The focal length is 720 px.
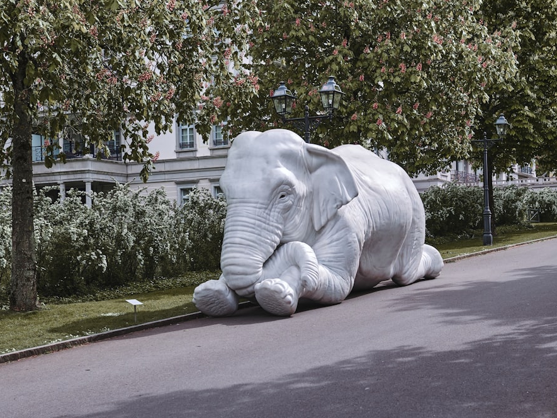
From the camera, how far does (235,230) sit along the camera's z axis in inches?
385

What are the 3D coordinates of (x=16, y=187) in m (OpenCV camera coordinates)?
(-4.35, -0.36, 11.83)

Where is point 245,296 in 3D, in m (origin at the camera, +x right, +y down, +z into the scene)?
(-0.47, 1.23, 10.00)

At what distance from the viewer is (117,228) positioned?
15874 mm

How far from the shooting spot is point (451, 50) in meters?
20.4

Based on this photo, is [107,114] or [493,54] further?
[493,54]

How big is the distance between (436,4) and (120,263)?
11.7 metres

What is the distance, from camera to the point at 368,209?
1152 centimetres

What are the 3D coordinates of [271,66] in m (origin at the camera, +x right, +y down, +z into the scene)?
(-0.21, -4.33, 21.75)

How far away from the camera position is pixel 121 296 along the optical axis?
14.4 metres

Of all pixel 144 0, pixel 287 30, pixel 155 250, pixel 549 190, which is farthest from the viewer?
pixel 549 190

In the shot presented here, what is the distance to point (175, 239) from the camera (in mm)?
17462

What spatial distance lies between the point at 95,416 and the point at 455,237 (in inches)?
1079

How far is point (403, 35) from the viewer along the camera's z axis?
19.2 meters

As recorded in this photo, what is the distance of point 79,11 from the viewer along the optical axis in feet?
33.2

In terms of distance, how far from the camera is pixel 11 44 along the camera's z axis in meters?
11.1

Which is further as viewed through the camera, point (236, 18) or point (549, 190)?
point (549, 190)

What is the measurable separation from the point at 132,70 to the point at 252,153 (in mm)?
3189

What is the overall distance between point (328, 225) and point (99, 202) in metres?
7.95

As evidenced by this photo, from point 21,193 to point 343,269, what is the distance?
18.0 ft

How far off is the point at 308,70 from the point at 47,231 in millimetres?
10094

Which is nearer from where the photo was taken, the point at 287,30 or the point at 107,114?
the point at 107,114

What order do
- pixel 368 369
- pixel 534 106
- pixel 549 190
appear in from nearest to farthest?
pixel 368 369
pixel 534 106
pixel 549 190
